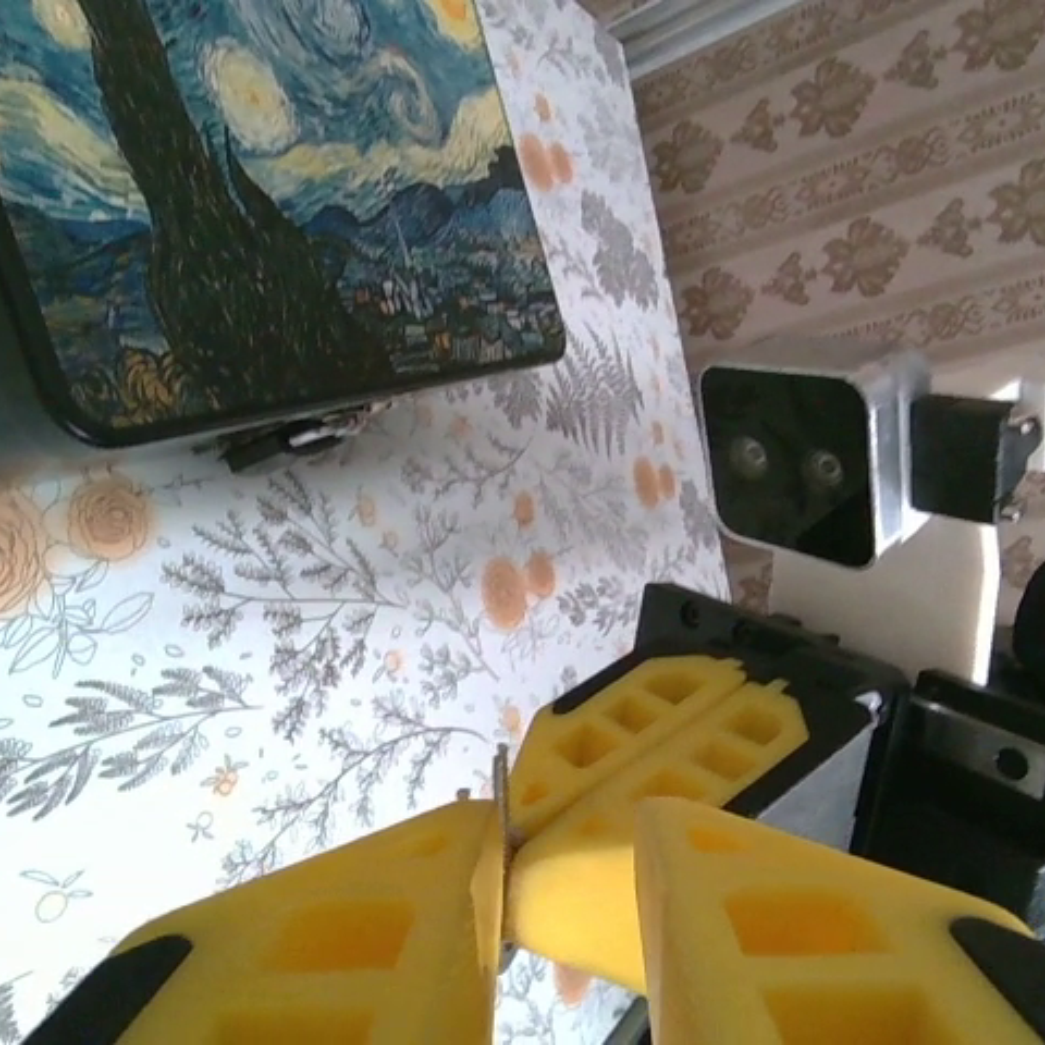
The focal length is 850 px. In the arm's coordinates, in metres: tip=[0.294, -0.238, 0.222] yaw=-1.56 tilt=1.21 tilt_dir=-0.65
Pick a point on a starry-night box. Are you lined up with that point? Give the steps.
Starry-night box: pixel (242, 197)
Spot straight below the gripper: left of the picture
Offset right in the picture: about 0.023 m
Offset up in the picture: about 0.168 m
Picture right, in the arm's axes = (cos(yaw), sin(yaw)) = (cos(-1.56), sin(-1.56)) = (0.011, -1.000)
Picture up, in the arm's axes = (-sin(yaw), cos(yaw)) = (1.000, 0.011)
Move = offset right * picture right + offset up * picture up = 0.023 * (0.011, -1.000) + 0.168 * (1.000, 0.011) = (0.168, -0.021) m
New position = tip + move = (0.294, -0.238) + (0.168, -0.021) = (0.462, -0.259) m
Distance to move = sqrt(0.168^2 + (-0.021)^2) = 0.169 m
Lined up (within 0.02 m)? 0.169 >= 0.02, so no
